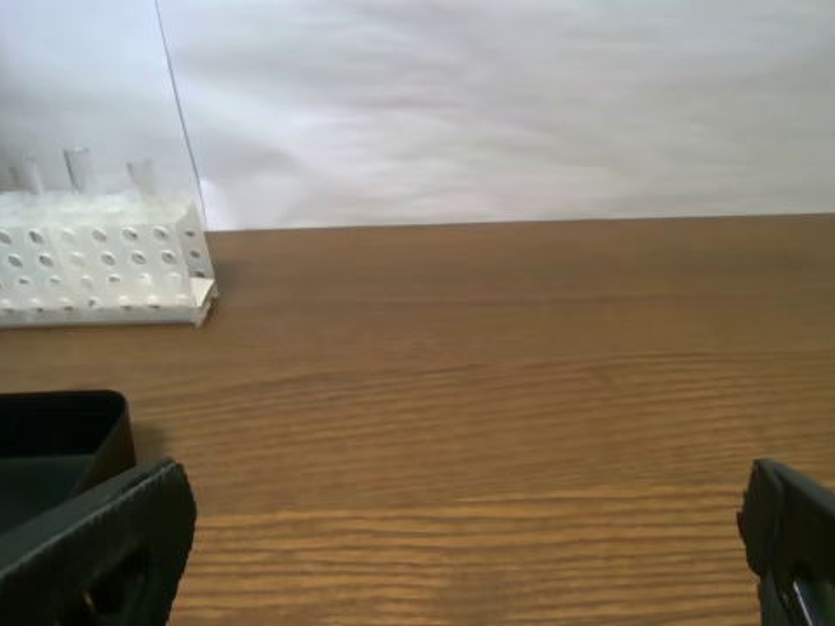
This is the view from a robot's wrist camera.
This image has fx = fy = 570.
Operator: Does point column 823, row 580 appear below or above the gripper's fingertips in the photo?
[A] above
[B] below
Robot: B
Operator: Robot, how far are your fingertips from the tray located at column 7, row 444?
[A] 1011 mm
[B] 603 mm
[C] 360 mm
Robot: C
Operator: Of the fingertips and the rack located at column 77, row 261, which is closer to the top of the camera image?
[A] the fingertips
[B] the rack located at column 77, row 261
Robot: B
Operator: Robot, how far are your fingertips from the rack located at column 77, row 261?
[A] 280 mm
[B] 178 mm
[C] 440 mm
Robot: C
